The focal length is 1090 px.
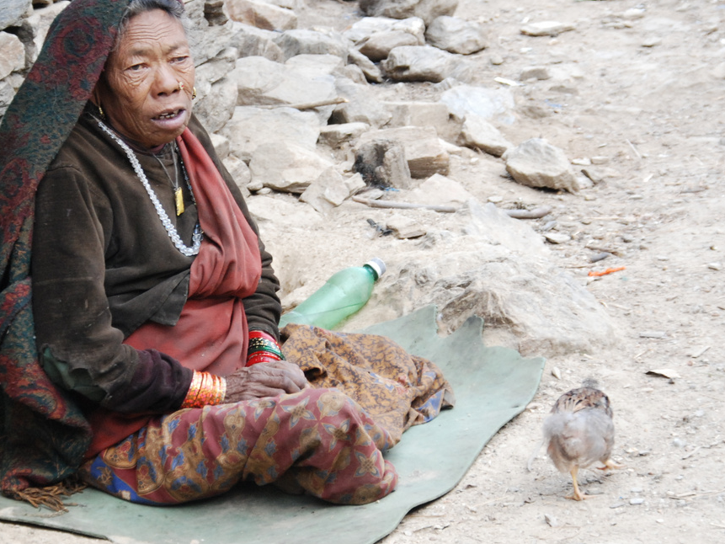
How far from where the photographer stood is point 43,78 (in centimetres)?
286

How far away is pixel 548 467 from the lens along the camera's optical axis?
10.9 ft

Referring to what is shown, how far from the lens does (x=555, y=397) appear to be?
12.2ft

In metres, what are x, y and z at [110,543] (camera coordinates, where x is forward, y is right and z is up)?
(2.93, -0.68, -0.73)

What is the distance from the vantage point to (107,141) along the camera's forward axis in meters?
2.98

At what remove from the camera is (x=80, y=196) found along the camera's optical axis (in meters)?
2.82

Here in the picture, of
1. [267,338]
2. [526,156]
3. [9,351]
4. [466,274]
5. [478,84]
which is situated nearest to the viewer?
[9,351]

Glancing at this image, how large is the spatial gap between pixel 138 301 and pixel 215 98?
2.35m

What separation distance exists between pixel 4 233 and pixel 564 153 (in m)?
3.83

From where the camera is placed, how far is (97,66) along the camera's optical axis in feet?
9.31

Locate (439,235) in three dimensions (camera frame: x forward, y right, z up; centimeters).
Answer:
(466, 33, 16)

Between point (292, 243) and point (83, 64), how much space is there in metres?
1.96

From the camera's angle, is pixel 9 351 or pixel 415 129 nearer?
pixel 9 351

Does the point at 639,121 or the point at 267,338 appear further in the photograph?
the point at 639,121

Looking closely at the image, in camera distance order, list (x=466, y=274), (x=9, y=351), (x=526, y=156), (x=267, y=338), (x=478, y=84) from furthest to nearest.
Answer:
(x=478, y=84) > (x=526, y=156) > (x=466, y=274) > (x=267, y=338) > (x=9, y=351)

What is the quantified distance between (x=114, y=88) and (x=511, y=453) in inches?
63.7

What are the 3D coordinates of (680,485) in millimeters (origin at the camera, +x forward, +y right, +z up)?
(3053, 858, -574)

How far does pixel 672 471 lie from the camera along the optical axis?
10.3 feet

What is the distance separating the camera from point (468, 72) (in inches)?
282

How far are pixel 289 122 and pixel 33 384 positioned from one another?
3.01 meters

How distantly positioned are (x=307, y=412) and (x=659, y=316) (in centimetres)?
183

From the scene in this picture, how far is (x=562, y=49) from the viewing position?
7469 mm

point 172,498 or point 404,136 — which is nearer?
point 172,498
